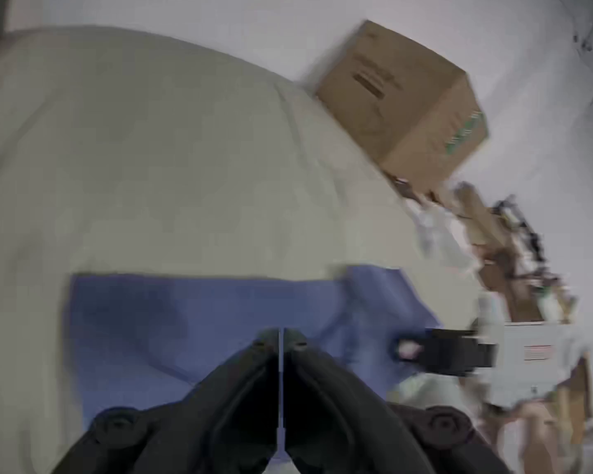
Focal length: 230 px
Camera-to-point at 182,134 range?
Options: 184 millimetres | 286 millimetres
286 millimetres
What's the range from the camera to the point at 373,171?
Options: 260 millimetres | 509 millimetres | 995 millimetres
509 millimetres
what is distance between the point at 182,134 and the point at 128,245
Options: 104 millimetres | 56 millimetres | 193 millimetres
193 millimetres
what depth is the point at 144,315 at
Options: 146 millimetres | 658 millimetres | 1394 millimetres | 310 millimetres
146 millimetres
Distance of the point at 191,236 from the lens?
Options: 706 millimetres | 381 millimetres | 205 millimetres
205 millimetres
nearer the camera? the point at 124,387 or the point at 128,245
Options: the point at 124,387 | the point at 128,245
the point at 124,387
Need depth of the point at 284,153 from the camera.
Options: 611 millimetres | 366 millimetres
366 millimetres
